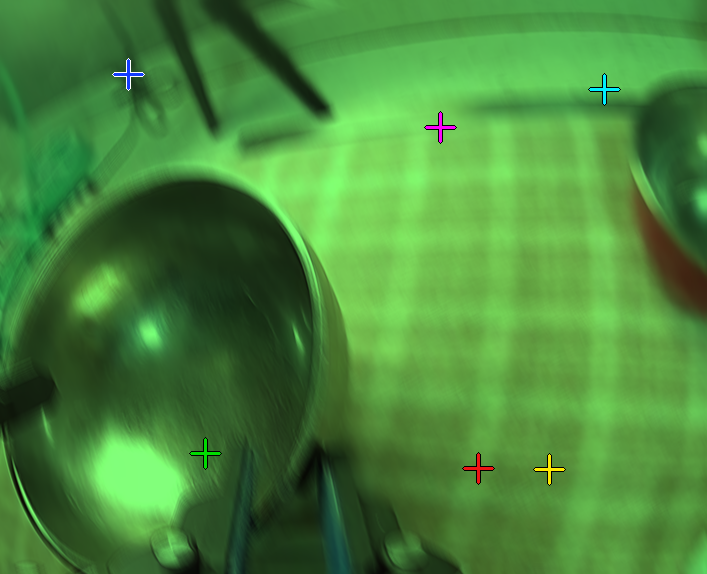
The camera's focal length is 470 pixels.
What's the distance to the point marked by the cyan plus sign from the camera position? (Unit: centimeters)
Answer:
27.1 centimetres
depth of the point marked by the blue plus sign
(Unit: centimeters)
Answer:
31.2 centimetres
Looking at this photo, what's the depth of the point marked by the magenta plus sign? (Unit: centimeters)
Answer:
26.2 centimetres
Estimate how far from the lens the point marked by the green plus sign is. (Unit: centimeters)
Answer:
15.3 centimetres
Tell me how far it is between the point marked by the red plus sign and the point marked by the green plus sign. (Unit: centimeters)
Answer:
10.7 centimetres
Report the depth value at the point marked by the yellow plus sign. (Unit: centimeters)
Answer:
16.5 centimetres
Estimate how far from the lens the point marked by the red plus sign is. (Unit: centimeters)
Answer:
17.5 centimetres
